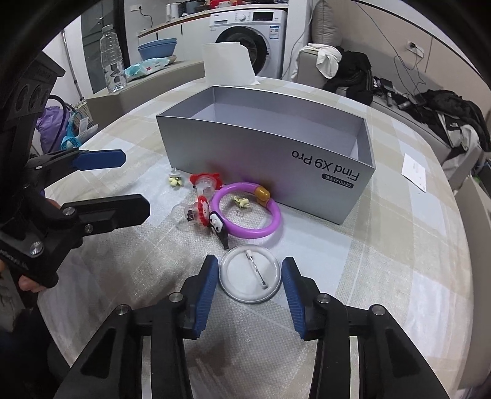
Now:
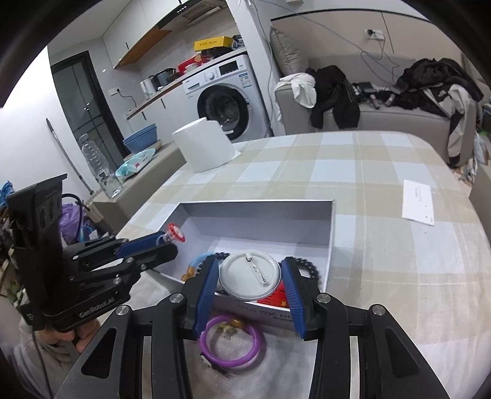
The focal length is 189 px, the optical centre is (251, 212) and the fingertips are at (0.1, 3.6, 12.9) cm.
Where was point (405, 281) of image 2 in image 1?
[403, 215]
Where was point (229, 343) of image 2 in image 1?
[244, 218]
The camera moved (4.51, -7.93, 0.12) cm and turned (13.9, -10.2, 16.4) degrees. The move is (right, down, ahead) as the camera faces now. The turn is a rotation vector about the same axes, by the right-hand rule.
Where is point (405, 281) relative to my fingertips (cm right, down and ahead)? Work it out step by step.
In image 1: (403, 215)
Lens distortion: too large to triangulate
Estimated depth: about 12.6 cm
Right of the camera: about 14.6 cm
Down from the camera: about 6.5 cm
Offset = (right, down, depth) - fingertips = (14.6, 6.5, 12.6) - (0.1, 3.6, 12.9) = (14.5, 2.9, -0.3) cm
Would closing now pinch that exact spot? no
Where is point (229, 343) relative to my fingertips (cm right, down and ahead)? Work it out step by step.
In image 1: (244, 218)
Lens distortion: too large to triangulate
Estimated depth: about 14.1 cm
Right of the camera: about -1.9 cm
Down from the camera: about 11.8 cm
Offset = (right, down, depth) - fingertips = (-1.9, 11.8, 14.1) - (0.1, 3.6, 12.9) = (-2.0, 8.2, 1.2) cm
Would closing now pinch that exact spot? no
